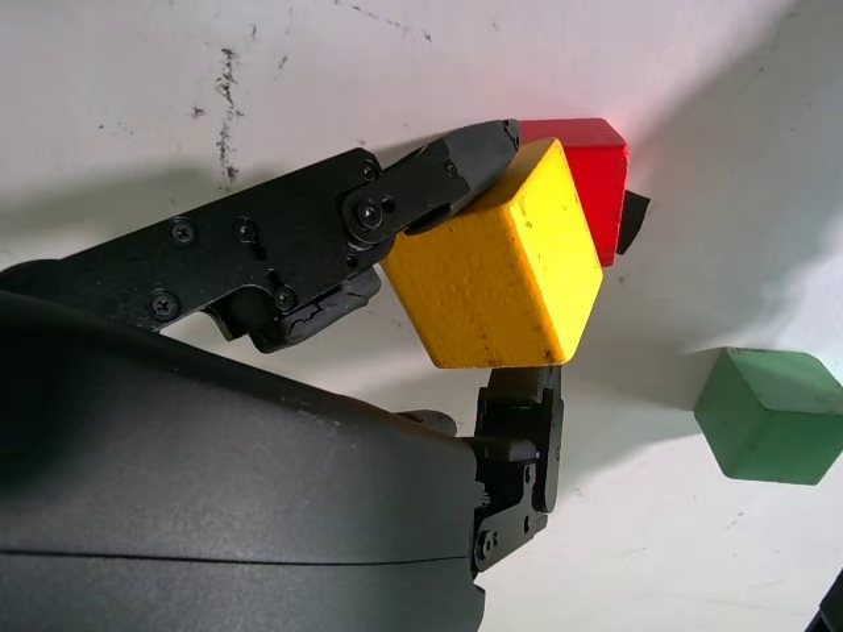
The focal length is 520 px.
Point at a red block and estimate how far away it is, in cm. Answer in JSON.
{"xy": [596, 169], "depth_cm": 18.3}
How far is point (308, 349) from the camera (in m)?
0.294
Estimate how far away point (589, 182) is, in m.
0.185
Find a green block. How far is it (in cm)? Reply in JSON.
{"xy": [771, 414], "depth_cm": 23.3}
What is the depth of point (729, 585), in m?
0.360
